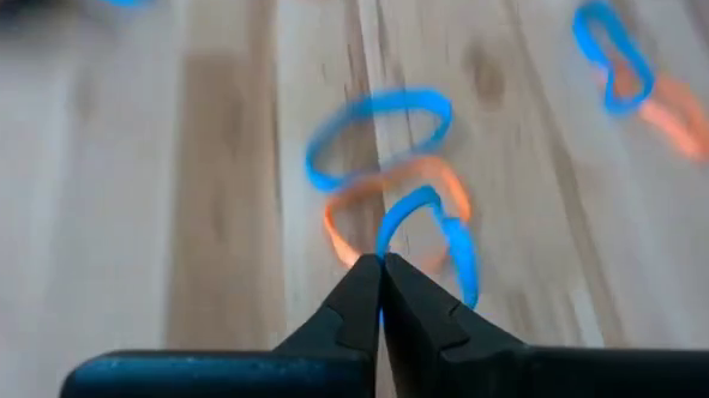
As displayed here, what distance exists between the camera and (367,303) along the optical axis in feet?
0.24

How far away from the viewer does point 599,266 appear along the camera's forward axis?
0.18m

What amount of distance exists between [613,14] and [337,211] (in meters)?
0.22

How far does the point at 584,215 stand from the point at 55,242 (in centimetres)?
22.5

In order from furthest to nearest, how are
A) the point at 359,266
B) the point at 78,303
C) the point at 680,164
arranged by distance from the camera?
the point at 680,164
the point at 78,303
the point at 359,266

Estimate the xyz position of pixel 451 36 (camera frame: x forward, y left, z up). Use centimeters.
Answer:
(21.4, -5.3, 8.9)

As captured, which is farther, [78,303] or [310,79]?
[310,79]

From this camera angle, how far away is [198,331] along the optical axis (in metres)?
0.14

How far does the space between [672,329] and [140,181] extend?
0.24 metres

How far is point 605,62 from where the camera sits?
222 millimetres

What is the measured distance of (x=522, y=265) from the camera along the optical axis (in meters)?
0.17

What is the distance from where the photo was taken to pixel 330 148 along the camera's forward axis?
176mm

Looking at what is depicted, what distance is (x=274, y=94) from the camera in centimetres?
18.1

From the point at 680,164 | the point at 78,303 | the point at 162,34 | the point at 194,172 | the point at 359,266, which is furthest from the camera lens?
the point at 680,164

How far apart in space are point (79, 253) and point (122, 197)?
1.02 inches

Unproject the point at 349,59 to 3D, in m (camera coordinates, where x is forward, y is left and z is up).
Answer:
(0.196, 0.003, 0.070)

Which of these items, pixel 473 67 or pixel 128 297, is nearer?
pixel 128 297

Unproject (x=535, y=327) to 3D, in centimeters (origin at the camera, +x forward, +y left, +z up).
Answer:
(16.0, -7.5, -5.3)

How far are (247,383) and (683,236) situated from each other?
0.754ft

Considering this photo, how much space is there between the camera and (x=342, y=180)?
0.17m

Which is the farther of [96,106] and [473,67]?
[473,67]

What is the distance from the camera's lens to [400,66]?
0.20m

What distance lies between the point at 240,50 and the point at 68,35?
0.08 m
